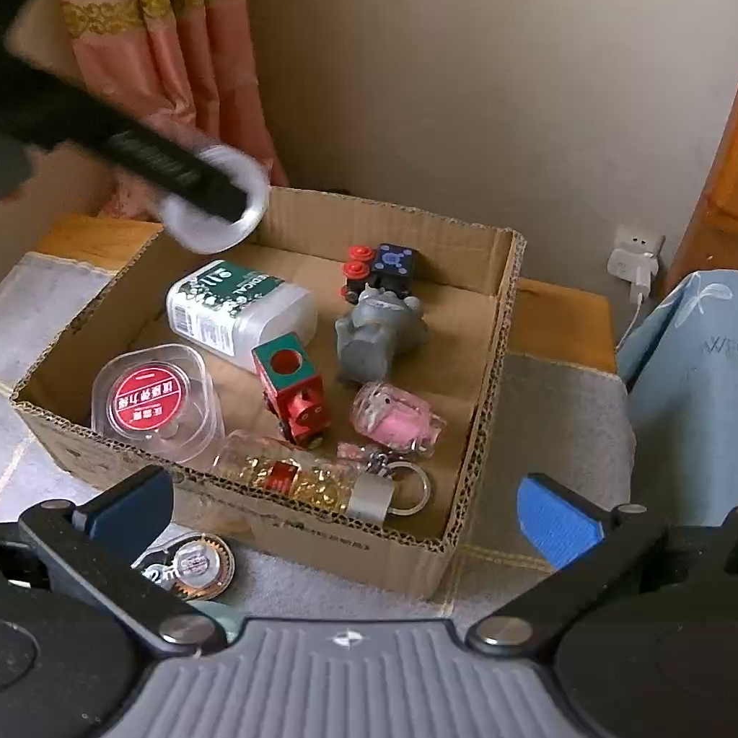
A cursor meant for the green-labelled white bottle near (236, 306) was placed on the pink charm by mistake. Which direction, as seen in this photo, corrects it: left or right?
Answer:
left
After mirroring the image left-to-right, would the green-labelled white bottle near (236, 306) sit to the left or right of the grey figurine?
Answer:
right
